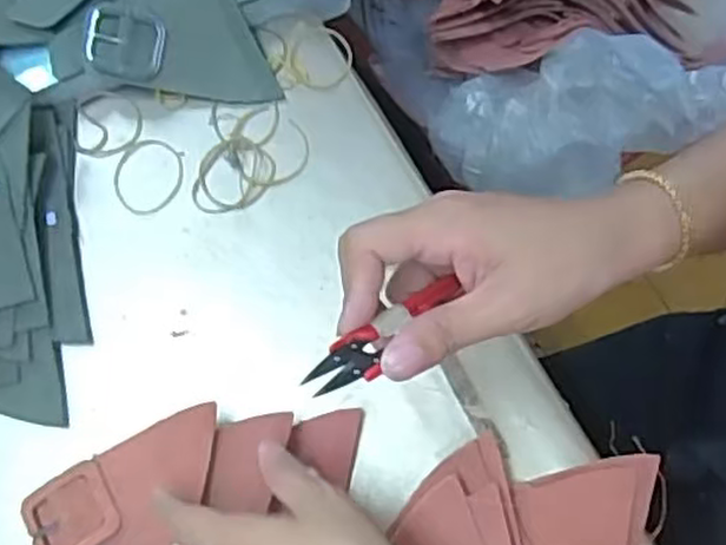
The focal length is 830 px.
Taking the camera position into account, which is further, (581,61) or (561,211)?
(581,61)

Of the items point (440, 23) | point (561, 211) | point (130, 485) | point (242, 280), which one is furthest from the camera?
point (440, 23)

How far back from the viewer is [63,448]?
0.48 m

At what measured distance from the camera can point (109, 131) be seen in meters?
0.55

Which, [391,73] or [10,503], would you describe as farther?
[391,73]

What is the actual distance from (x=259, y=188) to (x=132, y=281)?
0.10 meters

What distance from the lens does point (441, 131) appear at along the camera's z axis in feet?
2.20

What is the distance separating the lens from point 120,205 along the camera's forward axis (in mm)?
527

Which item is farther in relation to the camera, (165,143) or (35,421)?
(165,143)

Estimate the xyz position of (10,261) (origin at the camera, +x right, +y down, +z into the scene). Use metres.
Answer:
(-0.204, -0.006, 0.491)

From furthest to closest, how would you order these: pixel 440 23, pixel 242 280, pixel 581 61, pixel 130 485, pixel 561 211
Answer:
1. pixel 440 23
2. pixel 581 61
3. pixel 242 280
4. pixel 130 485
5. pixel 561 211

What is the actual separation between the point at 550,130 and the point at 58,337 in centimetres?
37.8

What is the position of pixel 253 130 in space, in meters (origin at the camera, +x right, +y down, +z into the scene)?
(-0.070, -0.092, 0.540)

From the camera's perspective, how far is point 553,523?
43.5 cm

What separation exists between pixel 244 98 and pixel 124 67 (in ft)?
0.25

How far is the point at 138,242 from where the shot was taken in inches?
20.37

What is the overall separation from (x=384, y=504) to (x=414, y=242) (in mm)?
193

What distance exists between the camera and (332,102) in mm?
550

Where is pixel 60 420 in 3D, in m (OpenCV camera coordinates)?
(-0.173, 0.085, 0.485)

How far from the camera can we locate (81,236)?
521 millimetres

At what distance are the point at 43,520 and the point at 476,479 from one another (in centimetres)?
23.6

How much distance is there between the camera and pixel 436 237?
32.9 cm

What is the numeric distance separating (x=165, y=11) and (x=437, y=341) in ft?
1.07
